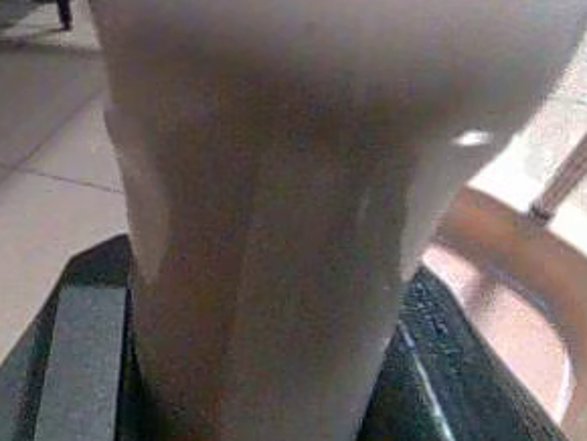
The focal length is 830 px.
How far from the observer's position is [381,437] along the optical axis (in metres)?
0.068

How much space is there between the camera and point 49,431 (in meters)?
0.061

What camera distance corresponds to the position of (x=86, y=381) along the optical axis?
0.065 m

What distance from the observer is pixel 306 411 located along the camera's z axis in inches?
2.46

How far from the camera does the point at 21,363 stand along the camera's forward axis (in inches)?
2.68

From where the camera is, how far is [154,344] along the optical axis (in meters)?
0.063
